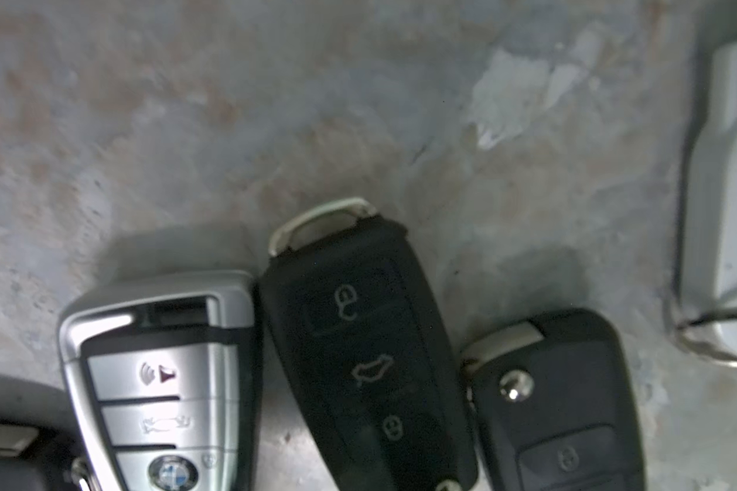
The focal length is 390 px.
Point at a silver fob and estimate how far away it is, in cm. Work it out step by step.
Location: (161, 339)
Opposite edges: (80, 427), (258, 405)
Apparent span = √((258 - 80)² + (427 - 405)²) = 179 px
Actual span ≈ 3.9 cm
Distance from the camera = focal length × actual span / apparent span = 390 × 3.9 / 179 = 8.5 cm
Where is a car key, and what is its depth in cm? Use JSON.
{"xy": [356, 327], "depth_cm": 7.7}
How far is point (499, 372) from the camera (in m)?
0.082
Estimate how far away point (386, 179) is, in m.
0.082
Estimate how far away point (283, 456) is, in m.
0.104
